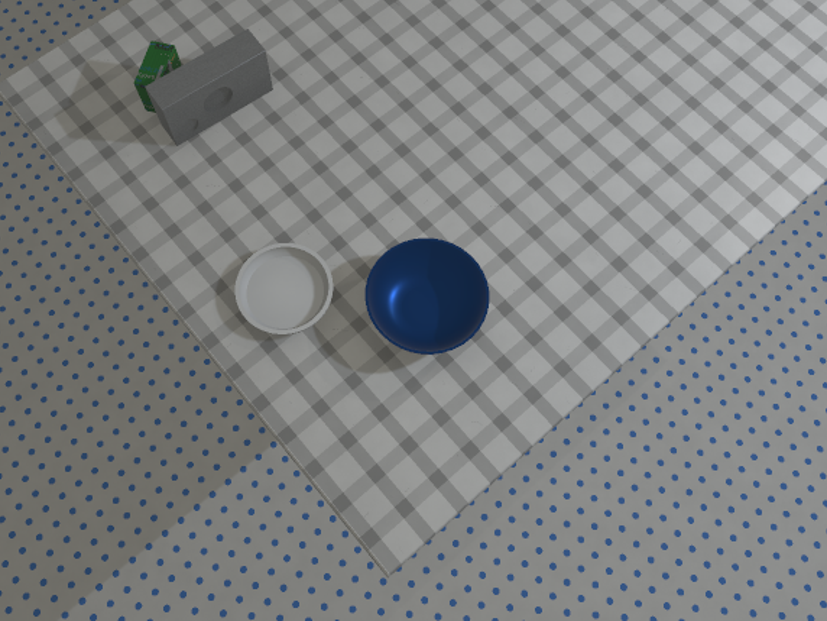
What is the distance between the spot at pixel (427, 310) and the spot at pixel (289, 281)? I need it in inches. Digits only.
6.1
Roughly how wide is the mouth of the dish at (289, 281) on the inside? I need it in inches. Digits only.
3.8
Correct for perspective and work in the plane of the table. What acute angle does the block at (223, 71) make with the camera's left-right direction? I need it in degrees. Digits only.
37
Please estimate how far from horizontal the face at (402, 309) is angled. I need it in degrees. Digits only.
3
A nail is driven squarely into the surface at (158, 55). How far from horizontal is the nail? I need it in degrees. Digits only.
90
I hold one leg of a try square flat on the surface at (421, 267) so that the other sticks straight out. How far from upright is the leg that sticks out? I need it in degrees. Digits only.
44
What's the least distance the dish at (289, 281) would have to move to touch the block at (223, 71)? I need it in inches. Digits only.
6.9
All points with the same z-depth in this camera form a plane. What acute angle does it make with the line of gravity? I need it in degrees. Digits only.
70
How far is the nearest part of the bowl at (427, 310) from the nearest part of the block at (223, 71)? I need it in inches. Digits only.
10.6
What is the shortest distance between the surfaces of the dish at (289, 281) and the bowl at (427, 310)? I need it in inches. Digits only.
1.7
